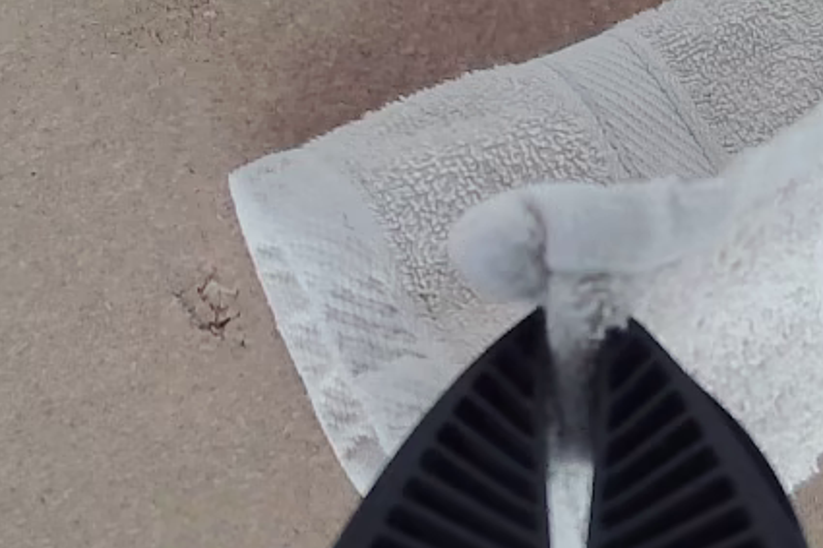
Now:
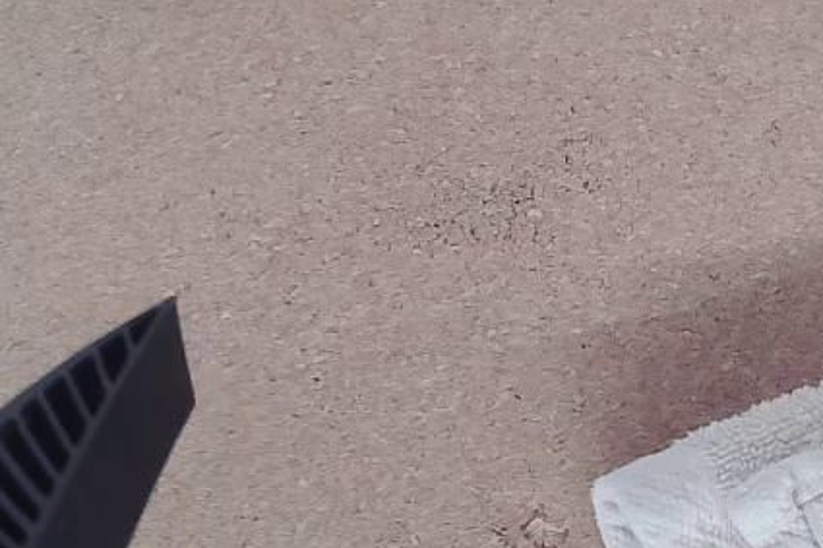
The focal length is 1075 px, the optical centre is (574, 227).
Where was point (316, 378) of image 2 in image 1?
[33, 172]
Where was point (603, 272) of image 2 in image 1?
[265, 57]
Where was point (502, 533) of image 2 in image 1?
[181, 295]
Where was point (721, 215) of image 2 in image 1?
[373, 1]
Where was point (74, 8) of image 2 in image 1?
out of view
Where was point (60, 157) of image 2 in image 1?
out of view
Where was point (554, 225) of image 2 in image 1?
[225, 22]
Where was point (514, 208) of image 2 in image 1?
[193, 10]
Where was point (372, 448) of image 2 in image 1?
[76, 226]
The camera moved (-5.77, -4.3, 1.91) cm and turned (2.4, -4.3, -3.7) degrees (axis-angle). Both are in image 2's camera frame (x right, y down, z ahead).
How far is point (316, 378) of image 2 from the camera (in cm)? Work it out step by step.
Same point in image 1: (33, 172)
Lens distortion: too large to triangulate
Depth ≈ 21.6 cm
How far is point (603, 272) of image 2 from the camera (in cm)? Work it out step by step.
Same point in image 1: (265, 57)
Lens distortion: too large to triangulate
Depth ≈ 22.6 cm
